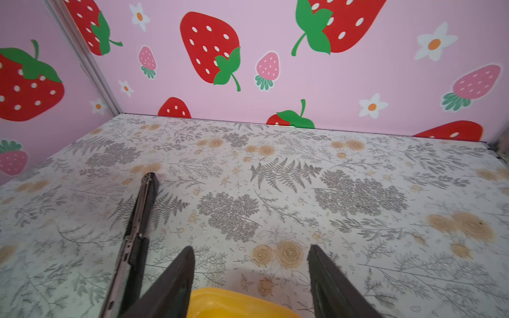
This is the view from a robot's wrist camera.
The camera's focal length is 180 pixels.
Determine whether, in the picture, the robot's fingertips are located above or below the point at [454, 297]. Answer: above
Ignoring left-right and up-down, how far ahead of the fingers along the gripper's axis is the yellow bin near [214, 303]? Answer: 4.2 cm
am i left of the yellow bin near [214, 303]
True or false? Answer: false
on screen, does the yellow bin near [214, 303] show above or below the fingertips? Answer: below
